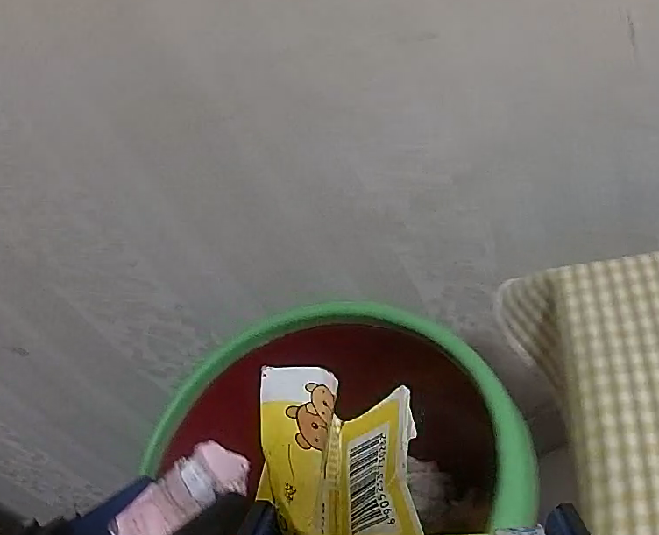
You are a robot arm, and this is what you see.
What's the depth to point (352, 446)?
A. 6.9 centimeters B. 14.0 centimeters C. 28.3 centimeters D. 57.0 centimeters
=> B
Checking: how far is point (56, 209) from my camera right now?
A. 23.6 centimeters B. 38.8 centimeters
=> B
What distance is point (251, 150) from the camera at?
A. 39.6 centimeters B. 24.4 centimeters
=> A
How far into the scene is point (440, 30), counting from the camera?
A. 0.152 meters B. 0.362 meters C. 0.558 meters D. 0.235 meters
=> B
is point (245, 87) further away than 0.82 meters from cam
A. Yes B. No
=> B
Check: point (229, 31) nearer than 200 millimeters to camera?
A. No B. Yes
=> A
